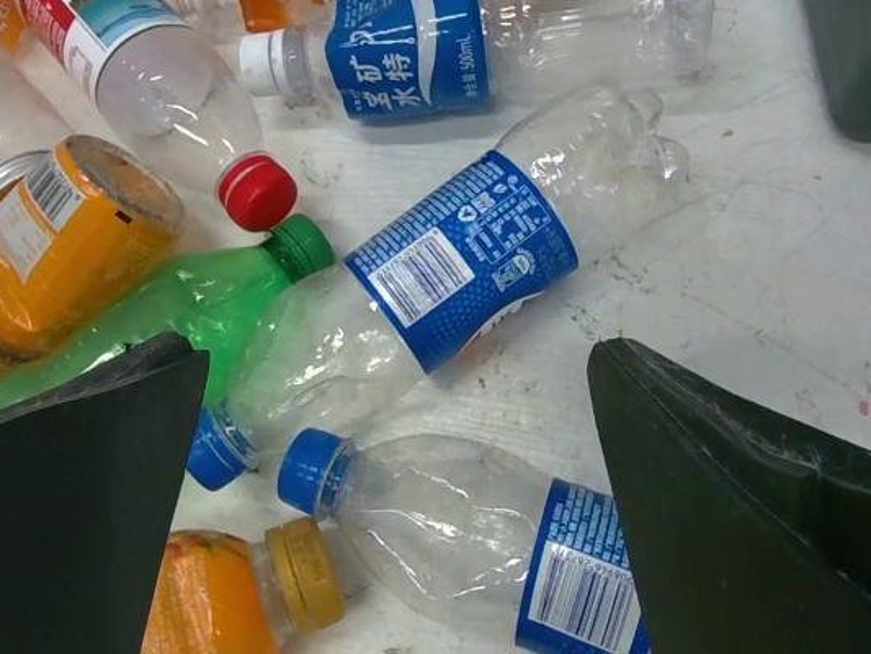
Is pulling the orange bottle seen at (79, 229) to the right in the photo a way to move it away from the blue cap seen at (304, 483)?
no
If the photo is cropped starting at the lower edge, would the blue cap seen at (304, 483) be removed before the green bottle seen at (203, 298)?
yes
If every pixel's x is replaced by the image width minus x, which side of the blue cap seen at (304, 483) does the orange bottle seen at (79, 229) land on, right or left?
right
